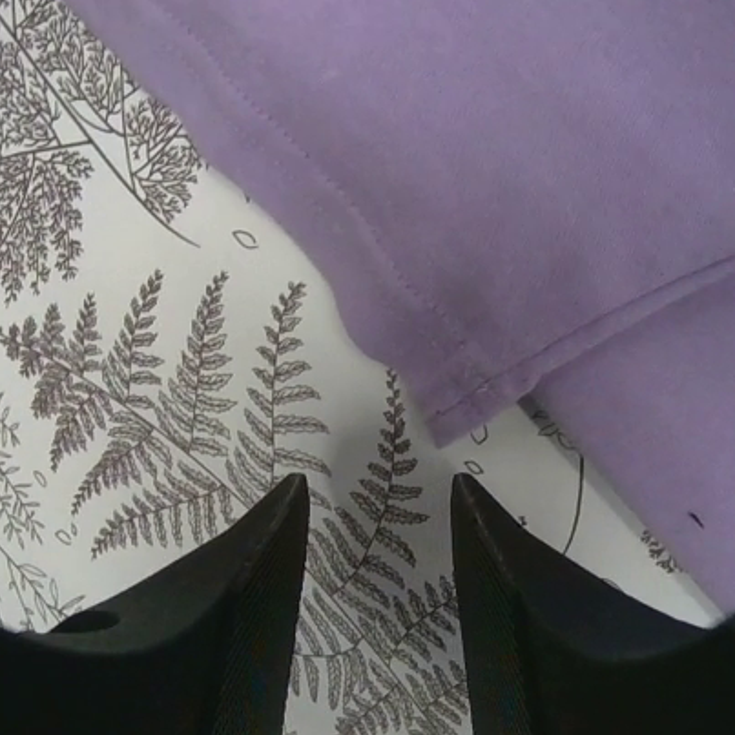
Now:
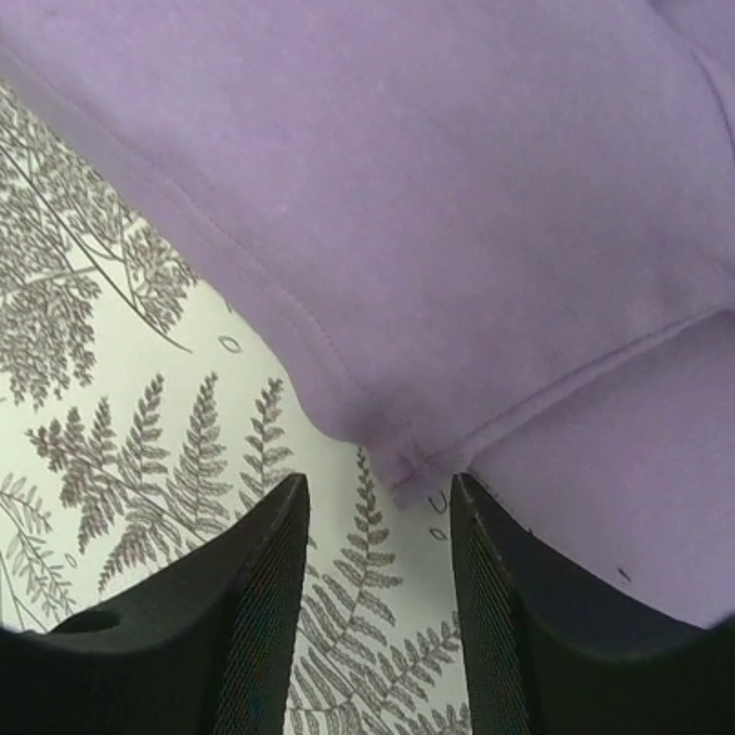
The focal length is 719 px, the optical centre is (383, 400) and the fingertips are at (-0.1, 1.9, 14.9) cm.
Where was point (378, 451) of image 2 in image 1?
[422, 370]
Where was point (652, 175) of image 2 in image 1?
out of view
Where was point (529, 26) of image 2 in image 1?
out of view
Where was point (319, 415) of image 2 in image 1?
[354, 324]
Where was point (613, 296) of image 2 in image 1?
[728, 195]
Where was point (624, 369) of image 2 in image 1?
[730, 282]
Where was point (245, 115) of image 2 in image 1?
out of view
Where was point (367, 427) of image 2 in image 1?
[414, 340]
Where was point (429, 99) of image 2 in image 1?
out of view
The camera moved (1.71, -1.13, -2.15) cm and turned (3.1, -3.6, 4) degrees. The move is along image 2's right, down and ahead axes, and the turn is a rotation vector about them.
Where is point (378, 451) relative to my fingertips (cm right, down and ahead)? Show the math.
Match in image 1: (422, 370)
Lens distortion: small
Without the rotation = (422, 370) rotated by (-3.1, 3.6, -4) degrees = (467, 405)
Disparity in x = 467 − 378 = 89 px
Pixels from centre = 467 − 383 = 84 px
Depth = (focal length × move right − pixels from centre × move ahead) / disparity = (719 × 1.71 − 84 × (-2.15)) / 89 = (1229.49 − (-180.6)) / 89 = 1410.09 / 89 = 15.8 cm
Right of the camera = (x − centre x) × depth / focal length = (378 − 383) × 15.8 / 719 = -0.1 cm
Down from the camera = (y − centre y) × depth / focal length = (451 − 400) × 15.8 / 719 = 1.1 cm
Offset = (right, down, depth) − fingertips = (-0.1, 1.1, 15.8) − (-0.1, 1.9, 14.9) = (0.0, -0.8, 0.9) cm
Between the fingers? maybe
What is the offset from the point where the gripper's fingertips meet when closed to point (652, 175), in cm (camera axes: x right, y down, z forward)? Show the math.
Match in image 1: out of view, so can't triangulate
Estimated depth ≈ 13.0 cm
Right of the camera = (x − centre x) × depth / focal length = (652 − 383) × 13.0 / 719 = 4.9 cm
Down from the camera = (y − centre y) × depth / focal length = (175 − 400) × 13.0 / 719 = -4.1 cm
Offset = (right, down, depth) − fingertips = (4.9, -4.1, 13.0) − (-0.1, 1.9, 14.9) = (5.0, -6.0, -1.9) cm
Between the fingers? no
